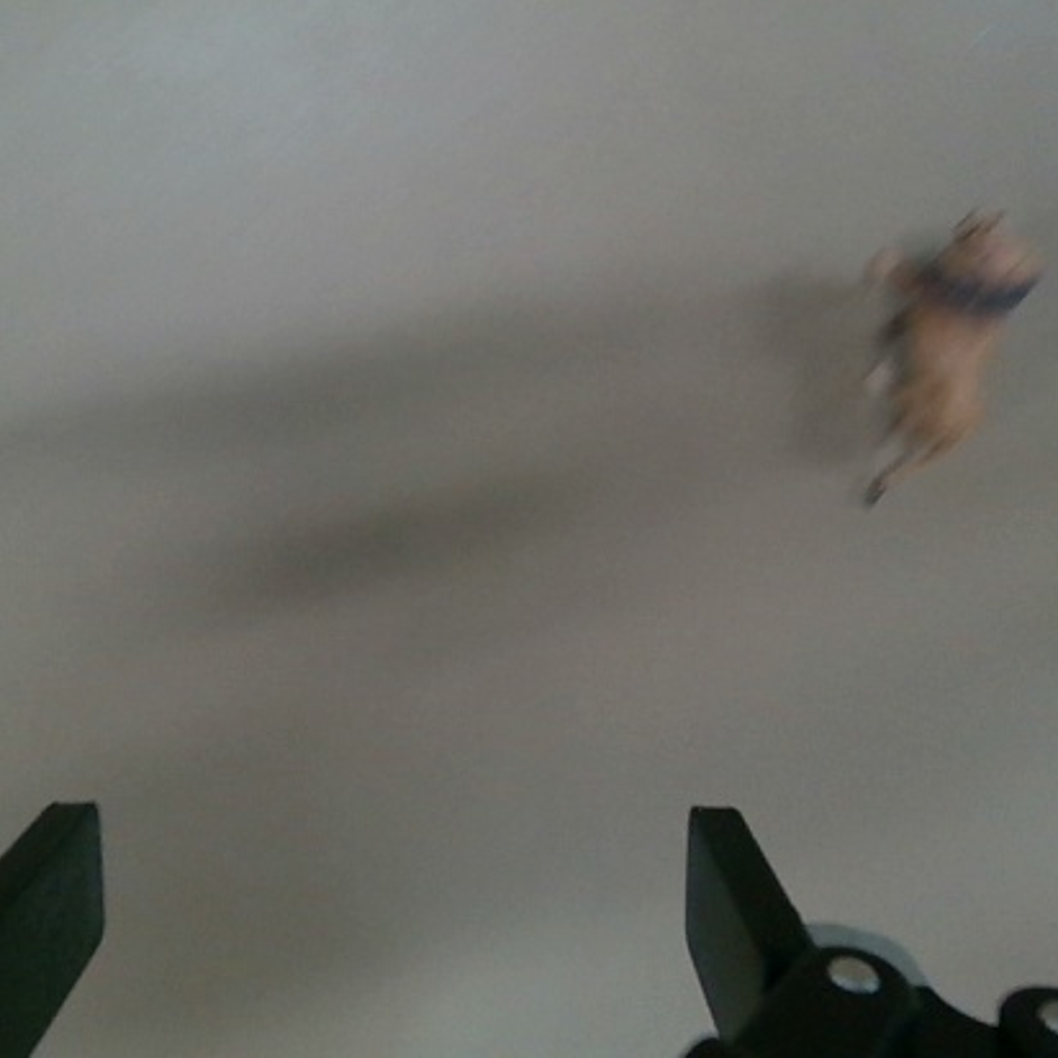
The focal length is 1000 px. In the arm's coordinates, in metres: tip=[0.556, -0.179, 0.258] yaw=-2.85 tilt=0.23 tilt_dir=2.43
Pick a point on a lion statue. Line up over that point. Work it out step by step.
Lion statue: pixel (948, 340)
Going straight down, the gripper lands at: (355, 428)
Gap right in the picture: about 0.239 m
Gap up in the picture: about 0.035 m
Picture right, in the arm's axes = (cos(yaw), sin(yaw)) = (cos(-2.85), sin(-2.85)) = (-0.958, -0.287)
Picture up, in the arm's axes = (-sin(yaw), cos(yaw)) = (0.287, -0.958)
Move = gap right * picture right + gap up * picture up = 0.239 * (-0.958, -0.287) + 0.035 * (0.287, -0.958) = (-0.219, -0.102) m
Target = tip + move = (0.556, -0.179) + (-0.219, -0.102) = (0.337, -0.281) m
Length of the move = sqrt((-0.219)^2 + (-0.102)^2) = 0.242 m
Lined up to begin with (within 0.02 m)? 0.242 >= 0.02, so no
